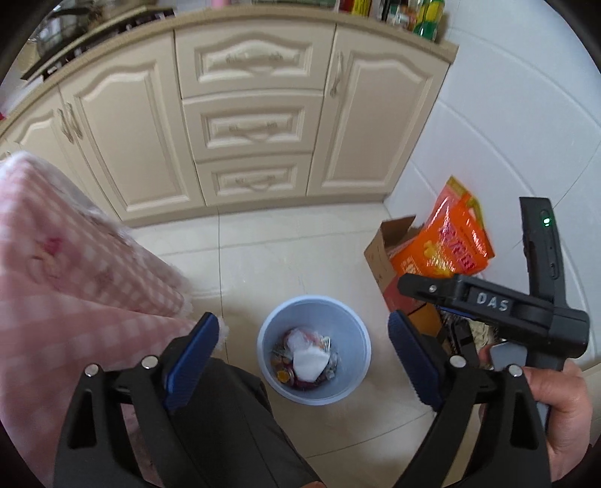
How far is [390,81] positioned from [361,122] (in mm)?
181

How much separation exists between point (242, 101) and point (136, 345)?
63.8cm

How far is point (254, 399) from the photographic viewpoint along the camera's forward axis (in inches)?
8.76

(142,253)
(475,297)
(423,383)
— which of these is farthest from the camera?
(142,253)

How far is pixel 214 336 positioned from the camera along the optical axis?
10.8cm

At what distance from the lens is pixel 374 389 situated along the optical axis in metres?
0.656

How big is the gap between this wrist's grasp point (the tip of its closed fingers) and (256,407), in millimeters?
167

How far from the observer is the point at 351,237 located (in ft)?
3.178

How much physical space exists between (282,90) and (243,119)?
5.63 inches

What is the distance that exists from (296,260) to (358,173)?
431 millimetres

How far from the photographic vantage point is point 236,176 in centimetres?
77.1

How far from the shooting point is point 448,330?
0.521m

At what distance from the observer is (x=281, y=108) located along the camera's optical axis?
579mm

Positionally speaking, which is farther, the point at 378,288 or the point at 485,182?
the point at 378,288

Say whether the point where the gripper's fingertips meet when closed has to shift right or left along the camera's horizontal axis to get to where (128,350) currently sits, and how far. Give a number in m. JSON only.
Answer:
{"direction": "left", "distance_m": 0.117}

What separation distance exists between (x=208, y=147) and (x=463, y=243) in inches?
32.89

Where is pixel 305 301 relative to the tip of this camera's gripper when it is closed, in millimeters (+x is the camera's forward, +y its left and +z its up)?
(398, -8, -80)

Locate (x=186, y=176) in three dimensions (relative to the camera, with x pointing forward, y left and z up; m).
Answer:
(0.707, 0.405, 0.261)

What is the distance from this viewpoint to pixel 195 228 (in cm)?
89.1

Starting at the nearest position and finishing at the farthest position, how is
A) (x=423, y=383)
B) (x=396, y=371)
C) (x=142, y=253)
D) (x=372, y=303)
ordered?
(x=423, y=383) → (x=142, y=253) → (x=396, y=371) → (x=372, y=303)

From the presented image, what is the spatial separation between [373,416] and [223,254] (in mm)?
801

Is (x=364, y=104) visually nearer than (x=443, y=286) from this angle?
No

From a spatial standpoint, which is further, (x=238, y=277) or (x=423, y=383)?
(x=238, y=277)

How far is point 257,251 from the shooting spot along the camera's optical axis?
87.6 cm

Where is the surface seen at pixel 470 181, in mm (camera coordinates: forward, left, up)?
(565, -530, 223)

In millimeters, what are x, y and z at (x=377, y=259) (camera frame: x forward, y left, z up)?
(792, -267, -30)

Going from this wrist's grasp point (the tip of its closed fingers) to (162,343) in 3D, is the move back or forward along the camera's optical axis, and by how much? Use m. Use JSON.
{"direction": "forward", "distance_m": 0.025}
